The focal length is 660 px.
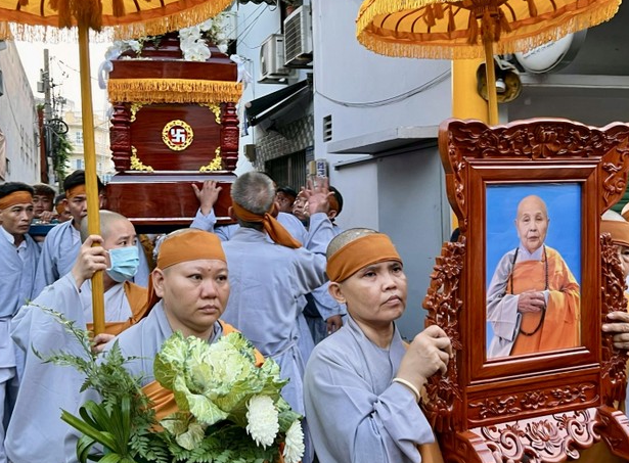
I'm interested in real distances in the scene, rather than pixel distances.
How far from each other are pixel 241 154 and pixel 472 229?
15.9 m

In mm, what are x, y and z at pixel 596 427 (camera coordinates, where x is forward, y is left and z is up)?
(2190, -909, -632)

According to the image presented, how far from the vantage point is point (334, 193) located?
19.0 ft

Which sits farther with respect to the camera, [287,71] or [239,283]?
[287,71]

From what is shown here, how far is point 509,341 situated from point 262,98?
34.9 ft

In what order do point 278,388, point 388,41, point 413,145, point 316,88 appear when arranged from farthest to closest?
1. point 316,88
2. point 413,145
3. point 388,41
4. point 278,388

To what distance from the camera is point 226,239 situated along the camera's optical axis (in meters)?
4.39

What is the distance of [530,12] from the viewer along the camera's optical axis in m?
3.09

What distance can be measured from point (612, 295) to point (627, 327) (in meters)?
0.11

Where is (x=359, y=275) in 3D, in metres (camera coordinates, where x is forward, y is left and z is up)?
(2.07, -0.14, -0.14)

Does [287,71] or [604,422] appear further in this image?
[287,71]

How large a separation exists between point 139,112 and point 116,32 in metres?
1.09

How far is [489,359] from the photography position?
2.02 meters

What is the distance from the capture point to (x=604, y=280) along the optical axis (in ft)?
7.31

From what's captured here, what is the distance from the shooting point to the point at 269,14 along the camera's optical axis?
13.3 m

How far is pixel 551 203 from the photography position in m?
2.09

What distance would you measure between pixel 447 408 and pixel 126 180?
2524 millimetres

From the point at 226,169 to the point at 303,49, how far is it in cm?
684

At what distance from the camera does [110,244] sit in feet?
9.57

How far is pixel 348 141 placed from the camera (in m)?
6.74

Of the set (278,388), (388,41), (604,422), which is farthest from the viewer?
(388,41)

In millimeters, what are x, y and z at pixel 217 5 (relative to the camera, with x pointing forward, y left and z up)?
(2640, 392, 913)
